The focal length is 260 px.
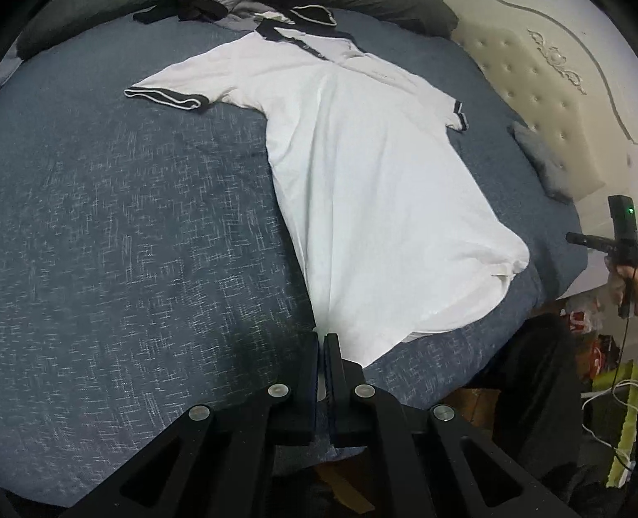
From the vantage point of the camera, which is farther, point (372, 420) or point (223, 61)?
point (223, 61)

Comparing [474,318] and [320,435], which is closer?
[320,435]

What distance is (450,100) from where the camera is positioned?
0.515 m

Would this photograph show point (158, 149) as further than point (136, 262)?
Yes

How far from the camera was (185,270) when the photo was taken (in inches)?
8.57

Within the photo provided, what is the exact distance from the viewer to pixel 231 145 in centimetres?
27.9

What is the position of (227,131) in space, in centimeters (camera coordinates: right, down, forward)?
(-11.5, -16.2, 28.2)

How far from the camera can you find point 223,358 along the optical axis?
0.201 m

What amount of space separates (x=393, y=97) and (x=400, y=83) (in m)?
0.082

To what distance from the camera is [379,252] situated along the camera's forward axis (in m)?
0.285

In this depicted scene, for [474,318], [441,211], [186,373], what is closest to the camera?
[186,373]

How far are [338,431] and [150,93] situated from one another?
42.5 cm

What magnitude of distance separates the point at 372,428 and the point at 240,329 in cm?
17.6

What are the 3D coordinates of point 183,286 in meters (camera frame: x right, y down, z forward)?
(-0.124, 0.024, 0.212)

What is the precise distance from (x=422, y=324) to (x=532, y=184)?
0.655 meters

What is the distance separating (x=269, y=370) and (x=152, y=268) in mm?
144

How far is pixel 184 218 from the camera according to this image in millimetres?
233

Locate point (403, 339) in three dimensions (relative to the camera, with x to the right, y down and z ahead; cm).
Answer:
(8.9, 8.5, 25.2)

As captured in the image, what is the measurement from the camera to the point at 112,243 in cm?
19.5

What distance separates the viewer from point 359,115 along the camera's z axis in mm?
353

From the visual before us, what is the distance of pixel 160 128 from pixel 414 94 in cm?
50.3

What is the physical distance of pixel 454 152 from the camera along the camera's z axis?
1.388 feet

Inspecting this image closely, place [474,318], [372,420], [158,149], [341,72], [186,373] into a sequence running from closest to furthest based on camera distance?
[372,420], [186,373], [158,149], [474,318], [341,72]
